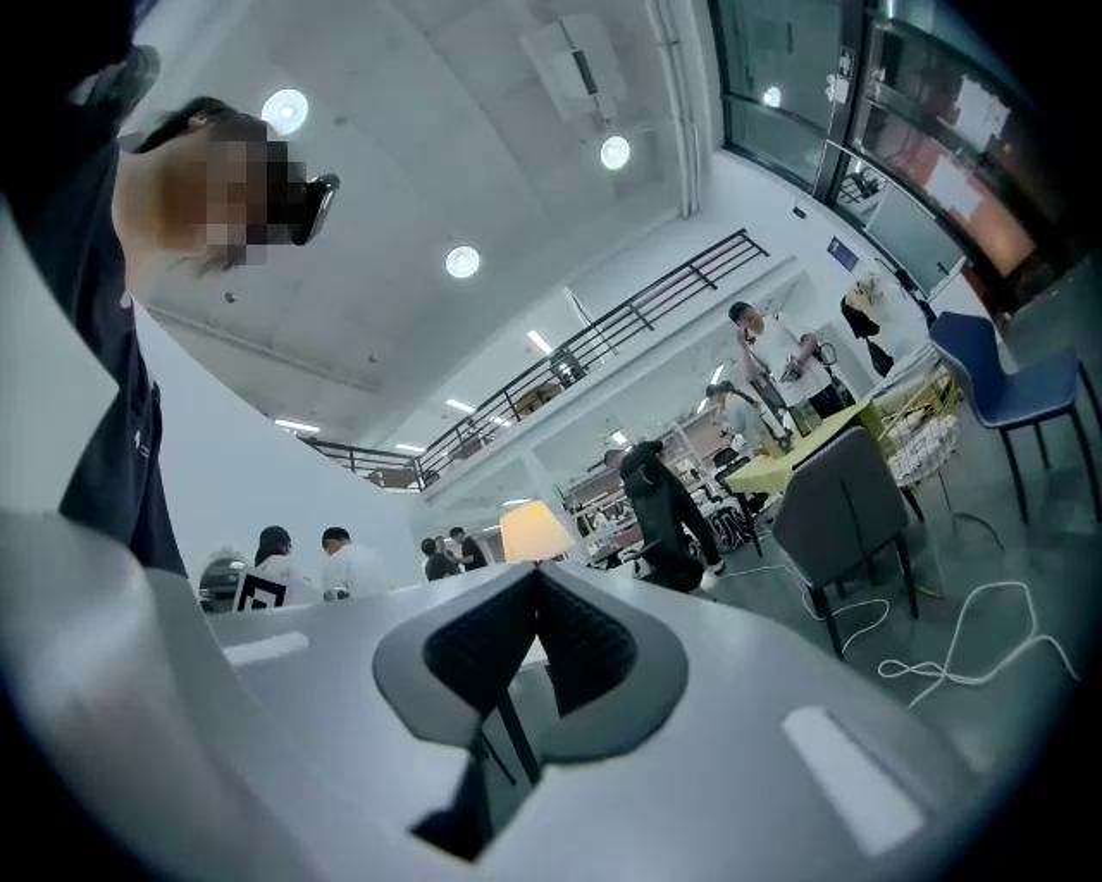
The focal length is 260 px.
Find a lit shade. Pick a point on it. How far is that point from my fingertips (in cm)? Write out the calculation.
Where the fingertips would meet: pixel (530, 553), depth ≈ 10.7 cm
Lit shade: pixel (536, 533), depth ≈ 66.3 cm
Ahead = object depth - fingertip depth = 66.3 - 10.7 = 55.6 cm
Right of the fingertips ≈ -1.9 cm
Down from the fingertips ≈ 21.7 cm
Total distance = sqrt(ahead^2 + right^2 + down^2) = sqrt(55.6^2 + (-1.9)^2 + 21.7^2) = 59.7 cm
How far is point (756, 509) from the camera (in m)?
2.603
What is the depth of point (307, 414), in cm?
495.5
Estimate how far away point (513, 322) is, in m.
4.840
